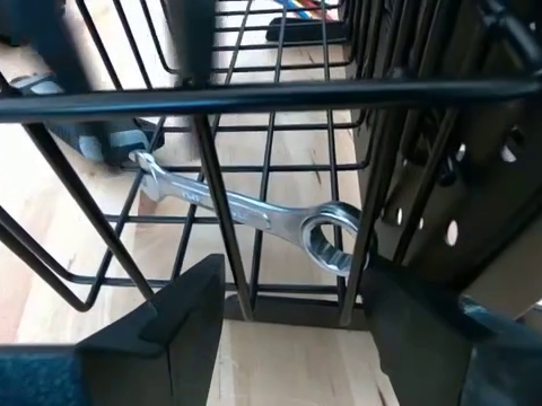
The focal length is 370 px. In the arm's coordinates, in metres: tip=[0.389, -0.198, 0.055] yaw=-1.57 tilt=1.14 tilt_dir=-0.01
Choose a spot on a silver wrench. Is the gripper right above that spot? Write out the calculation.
Silver wrench: at (253, 214)
Where the gripper would land: (279, 349)
Gap right in the picture ≈ -0.012 m
Gap up in the picture ≈ 0.018 m
Picture right, in the arm's axes = (cos(yaw), sin(yaw)) = (cos(-1.57), sin(-1.57)) = (0.001, -1.000)
Picture up, in the arm's axes = (-sin(yaw), cos(yaw)) = (1.000, 0.001)
Move = gap right × picture right + gap up × picture up = -0.012 × (0.001, -1.000) + 0.018 × (1.000, 0.001) = (0.018, 0.012) m
Target = tip + move = (0.389, -0.198) + (0.018, 0.012) = (0.407, -0.186) m
Distance to move = √(0.018² + 0.012²) = 0.022 m
Lined up (within 0.02 m)? 0.022 ≥ 0.02, so no
